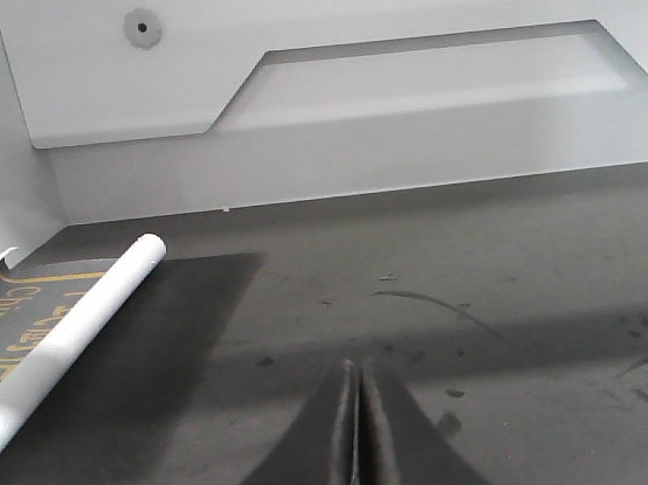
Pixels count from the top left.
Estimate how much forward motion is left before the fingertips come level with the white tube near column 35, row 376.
0.280 m.
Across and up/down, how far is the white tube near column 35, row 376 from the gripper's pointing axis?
Left 0.238 m, down 0.177 m.
